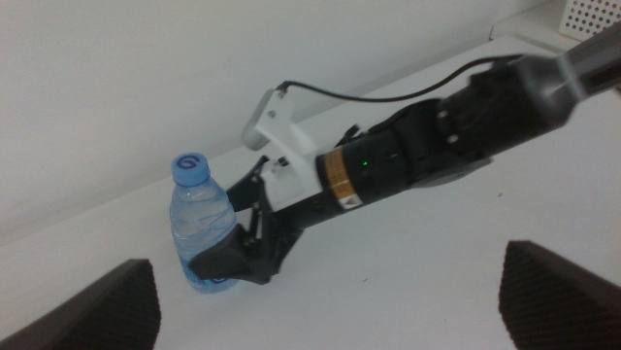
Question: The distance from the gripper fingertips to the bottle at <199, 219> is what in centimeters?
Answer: 31.9

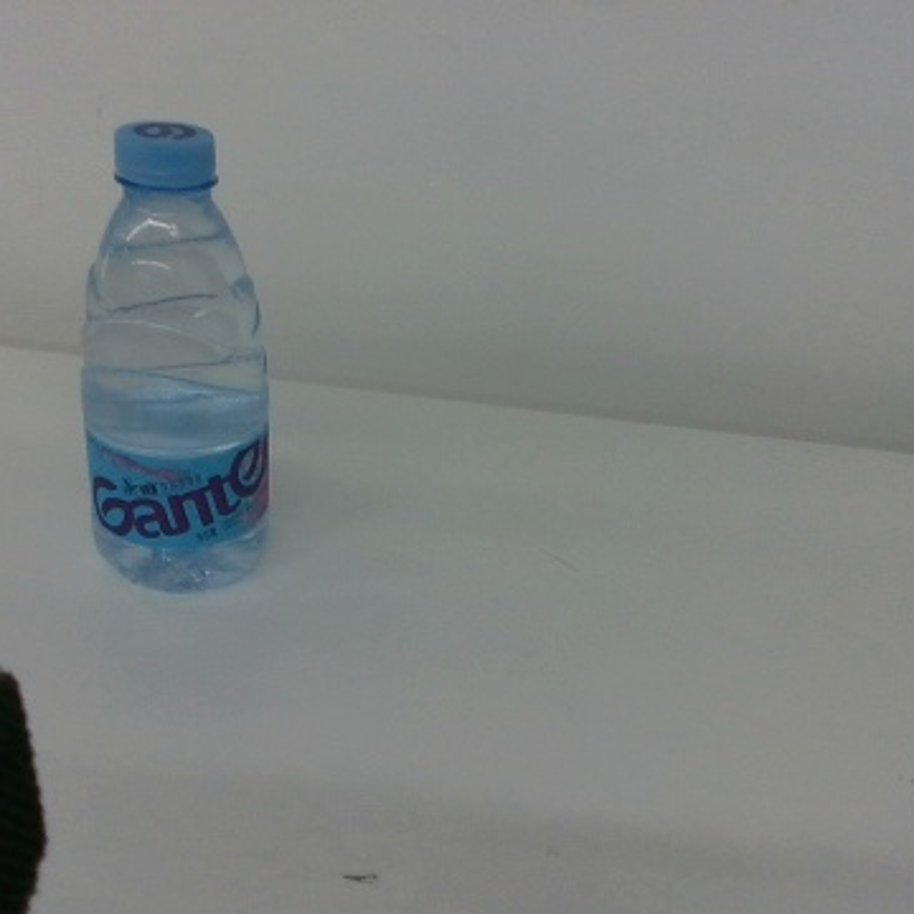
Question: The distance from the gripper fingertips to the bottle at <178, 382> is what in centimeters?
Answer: 28.9

